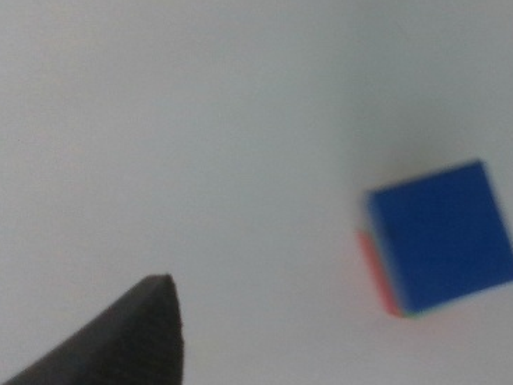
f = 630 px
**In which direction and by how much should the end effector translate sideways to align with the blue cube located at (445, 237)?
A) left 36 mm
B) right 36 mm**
B

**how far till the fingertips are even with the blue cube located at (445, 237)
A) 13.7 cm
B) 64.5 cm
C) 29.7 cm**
A

